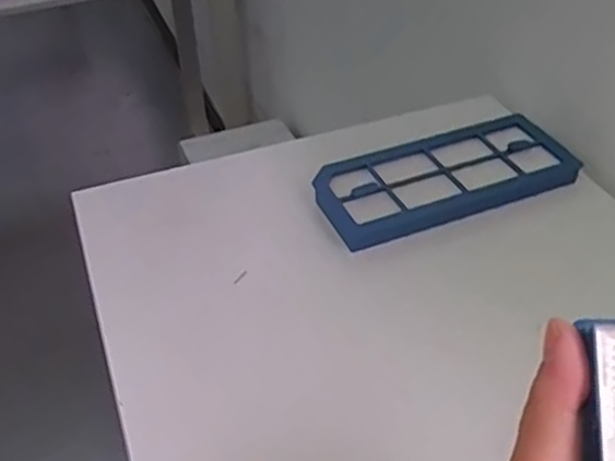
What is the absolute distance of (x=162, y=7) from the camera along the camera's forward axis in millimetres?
1634

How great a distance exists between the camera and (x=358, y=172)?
1.786 ft

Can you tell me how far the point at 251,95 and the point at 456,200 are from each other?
43.09 inches

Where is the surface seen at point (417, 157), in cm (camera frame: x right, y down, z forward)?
(9.0, -5.9, 55.6)

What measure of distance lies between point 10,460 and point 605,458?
1758 millimetres

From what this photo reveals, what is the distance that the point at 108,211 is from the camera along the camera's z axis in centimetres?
57.6

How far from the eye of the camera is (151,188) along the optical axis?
57.9 cm

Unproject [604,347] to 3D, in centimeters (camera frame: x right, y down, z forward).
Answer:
(9.3, 3.7, 21.1)

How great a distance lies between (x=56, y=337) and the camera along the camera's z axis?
1564 mm

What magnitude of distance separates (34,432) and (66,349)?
0.813 ft

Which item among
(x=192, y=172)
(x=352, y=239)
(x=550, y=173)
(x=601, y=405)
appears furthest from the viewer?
(x=192, y=172)

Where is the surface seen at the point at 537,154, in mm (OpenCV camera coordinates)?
(186, -61, 546)

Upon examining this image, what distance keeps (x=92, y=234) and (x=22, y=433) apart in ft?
4.223

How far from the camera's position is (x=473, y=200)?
0.518 metres

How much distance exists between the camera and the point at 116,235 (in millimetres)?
591

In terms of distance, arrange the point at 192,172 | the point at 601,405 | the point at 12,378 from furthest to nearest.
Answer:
1. the point at 12,378
2. the point at 192,172
3. the point at 601,405

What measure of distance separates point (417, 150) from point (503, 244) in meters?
0.102

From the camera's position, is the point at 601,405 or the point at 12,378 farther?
the point at 12,378

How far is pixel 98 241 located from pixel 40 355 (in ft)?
3.670

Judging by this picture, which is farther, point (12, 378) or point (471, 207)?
point (12, 378)

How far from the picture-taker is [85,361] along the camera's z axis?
1.625m

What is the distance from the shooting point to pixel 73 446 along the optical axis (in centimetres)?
171.2

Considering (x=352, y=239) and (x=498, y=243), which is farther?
(x=498, y=243)
